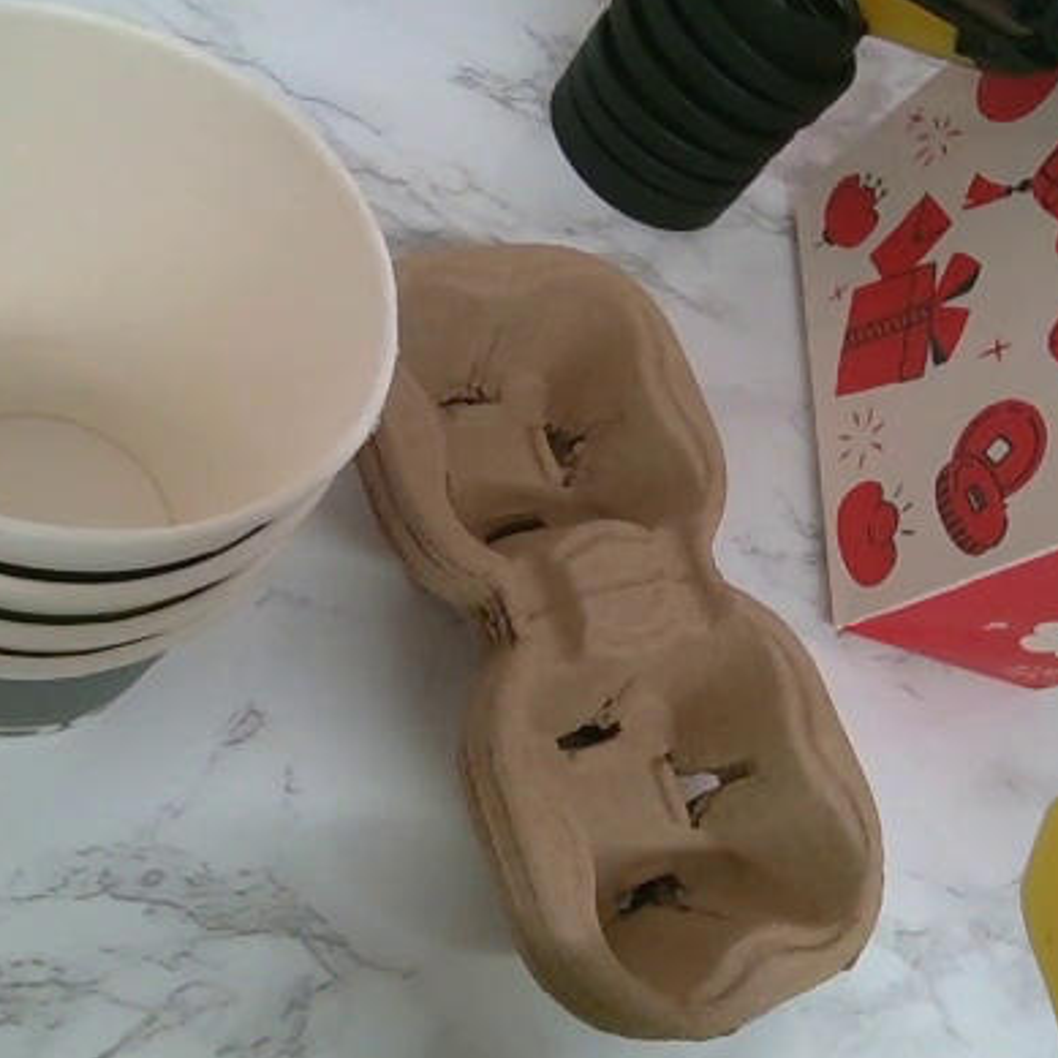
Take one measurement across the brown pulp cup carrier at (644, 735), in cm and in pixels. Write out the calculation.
Real size ≈ 21.4 cm
Edge pixels: (466, 242), (749, 1022)
Size in the image = sqrt((749 - 466)^2 + (1022 - 242)^2) = 830 px
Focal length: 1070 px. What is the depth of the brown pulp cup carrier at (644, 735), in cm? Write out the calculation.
Distance from the camera = focal length * real size / size in the image = 1070 * 21.4 / 830 = 27.6 cm
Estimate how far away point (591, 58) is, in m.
0.409
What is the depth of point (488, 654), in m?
0.273
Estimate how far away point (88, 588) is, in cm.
13.9
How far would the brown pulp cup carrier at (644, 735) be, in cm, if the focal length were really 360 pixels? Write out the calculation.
Distance from the camera = focal length * real size / size in the image = 360 * 21.4 / 830 = 9.3 cm
